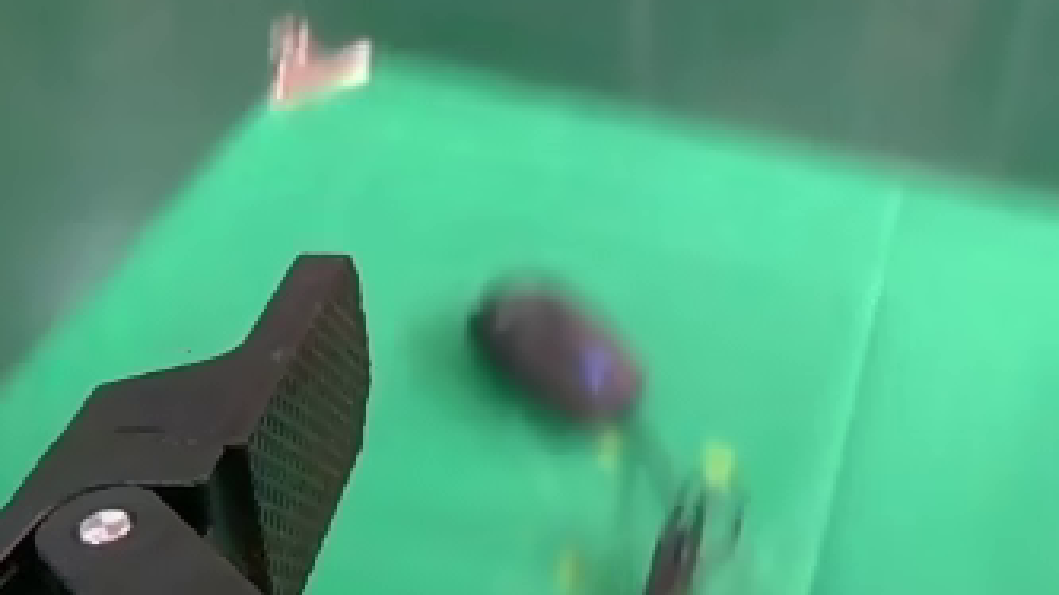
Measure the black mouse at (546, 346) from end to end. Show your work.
Physical size ~ 9.4 cm
Edge pixels: (489, 289), (624, 424)
Apparent size = sqrt((624 - 489)**2 + (424 - 289)**2) = 191 px
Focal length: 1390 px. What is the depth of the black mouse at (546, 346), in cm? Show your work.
Depth = focal length * physical size / apparent size = 1390 * 9.4 / 191 = 68.4 cm
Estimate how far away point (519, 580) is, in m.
0.591
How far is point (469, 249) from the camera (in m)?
0.734
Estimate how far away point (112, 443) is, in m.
0.119
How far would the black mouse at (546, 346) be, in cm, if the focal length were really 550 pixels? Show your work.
Depth = focal length * physical size / apparent size = 550 * 9.4 / 191 = 27.1 cm
